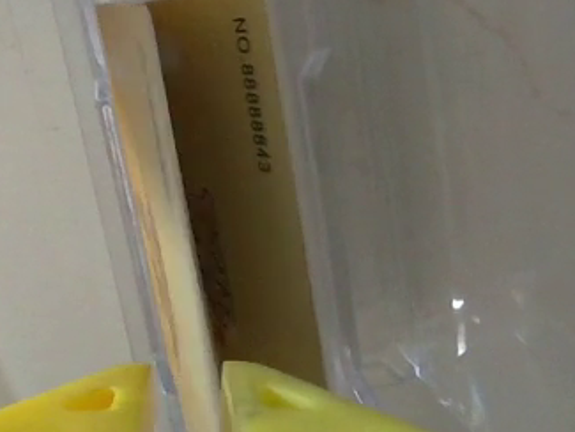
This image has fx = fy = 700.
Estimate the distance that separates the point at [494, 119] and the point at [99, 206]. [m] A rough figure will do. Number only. 0.09
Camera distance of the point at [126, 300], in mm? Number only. 164
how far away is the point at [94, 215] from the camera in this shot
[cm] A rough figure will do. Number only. 16
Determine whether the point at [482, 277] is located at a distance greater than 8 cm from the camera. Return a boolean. true
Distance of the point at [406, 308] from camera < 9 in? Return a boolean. true
